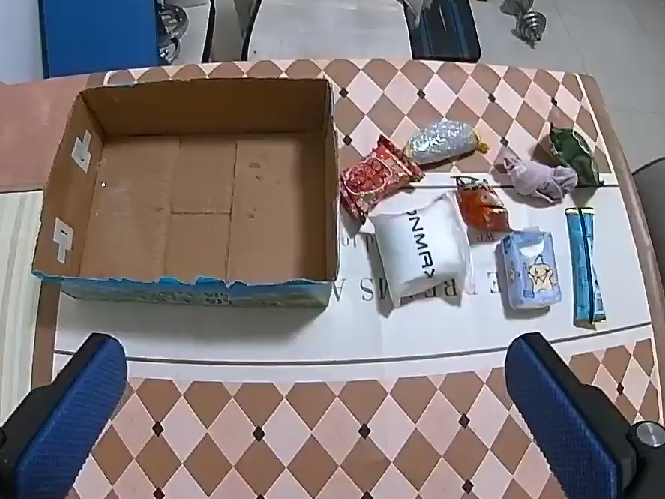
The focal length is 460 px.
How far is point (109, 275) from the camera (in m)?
0.528
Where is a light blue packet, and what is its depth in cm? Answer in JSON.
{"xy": [526, 252], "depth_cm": 54.4}
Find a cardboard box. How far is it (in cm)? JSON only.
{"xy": [181, 190], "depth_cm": 58.3}
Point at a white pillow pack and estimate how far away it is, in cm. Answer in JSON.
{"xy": [422, 245], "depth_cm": 52.0}
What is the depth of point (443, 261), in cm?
51.1
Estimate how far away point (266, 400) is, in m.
0.480
